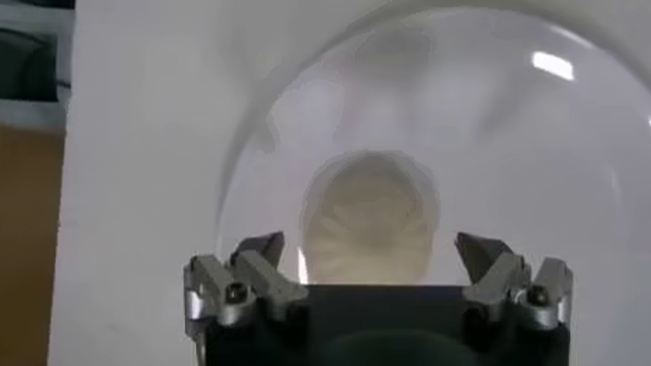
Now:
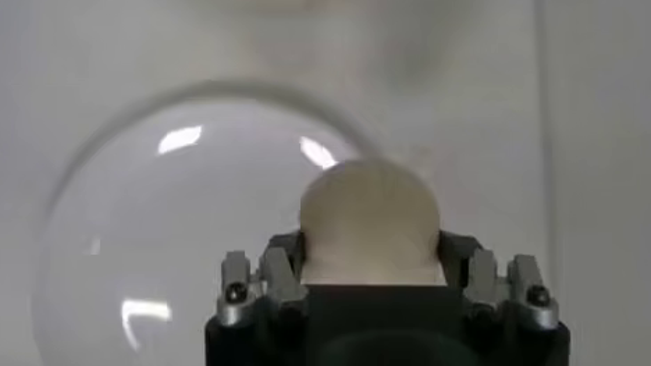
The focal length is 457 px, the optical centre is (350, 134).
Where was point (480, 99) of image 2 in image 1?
out of view
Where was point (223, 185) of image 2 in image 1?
[456, 135]
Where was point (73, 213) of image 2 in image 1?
[264, 162]
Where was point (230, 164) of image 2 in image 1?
[467, 106]
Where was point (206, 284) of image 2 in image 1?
[430, 267]
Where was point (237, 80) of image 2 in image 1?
out of view
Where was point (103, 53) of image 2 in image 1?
out of view
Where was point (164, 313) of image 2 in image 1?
hidden
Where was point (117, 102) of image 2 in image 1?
[317, 14]
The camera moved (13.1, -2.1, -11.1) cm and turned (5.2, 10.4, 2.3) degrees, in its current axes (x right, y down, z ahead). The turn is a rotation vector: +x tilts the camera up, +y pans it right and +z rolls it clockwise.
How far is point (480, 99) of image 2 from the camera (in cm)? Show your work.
In image 1: out of view, so can't triangulate
Depth by eye ~ 47.9 cm
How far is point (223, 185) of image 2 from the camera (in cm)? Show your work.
In image 1: (456, 135)
Lens distortion: small
With the camera's turn undone = (456, 135) rotated by (-5.2, -10.4, -2.3) degrees = (372, 174)
Parallax in x = 372 - 223 = 149 px
Pixels from centre = 372 - 350 = 22 px
Depth = (focal length * move right - pixels from centre * move ahead) / parallax = (457 * 13.1 - 22 * (-11.1)) / 149 = (5986.7 - (-244.2)) / 149 = 6230.9 / 149 = 41.8 cm
